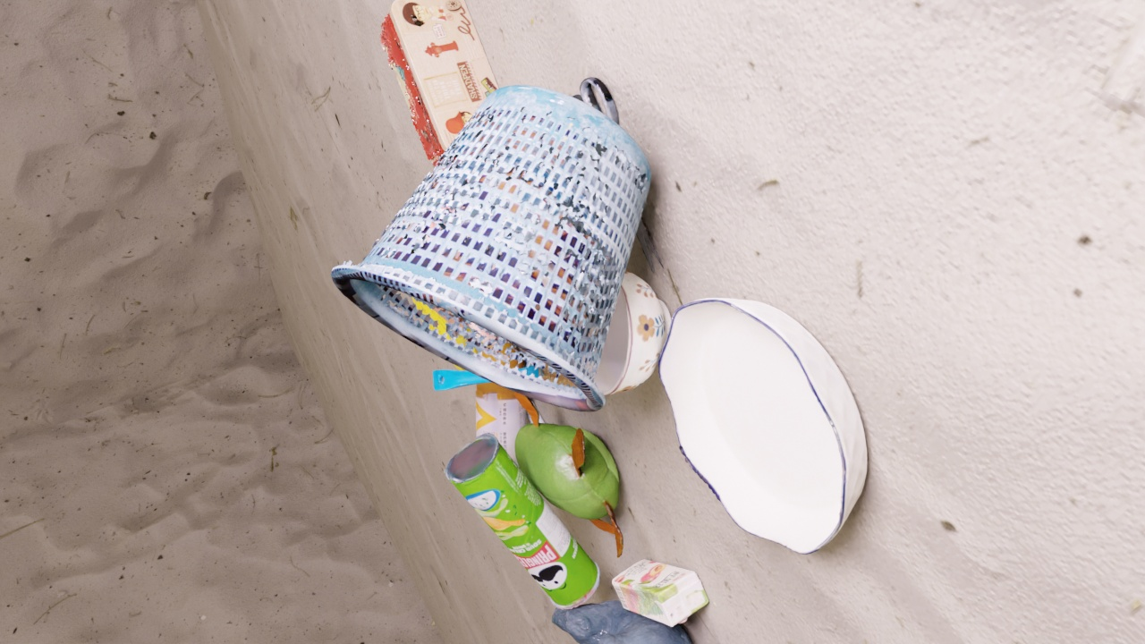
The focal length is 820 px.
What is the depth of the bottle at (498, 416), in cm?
109.2
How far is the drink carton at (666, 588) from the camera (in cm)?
91.3
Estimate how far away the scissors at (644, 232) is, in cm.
71.0
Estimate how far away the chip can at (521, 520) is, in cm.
94.8
